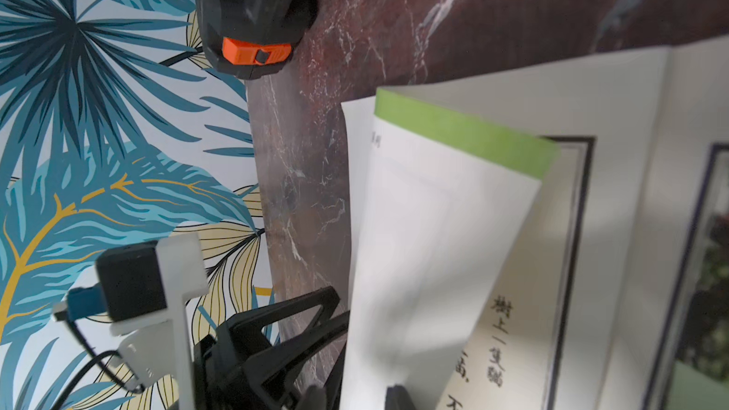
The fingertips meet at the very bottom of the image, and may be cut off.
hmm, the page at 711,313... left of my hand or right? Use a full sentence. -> With the gripper as reference, the page at 711,313 sits to the right.
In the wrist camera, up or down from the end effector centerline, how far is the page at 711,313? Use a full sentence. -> To bring the jaws onto the page at 711,313 vertically in the wrist view, the gripper should travel 1.6 in up.
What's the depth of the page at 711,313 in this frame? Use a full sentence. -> By my estimate, the page at 711,313 is 2.7 in from the camera.
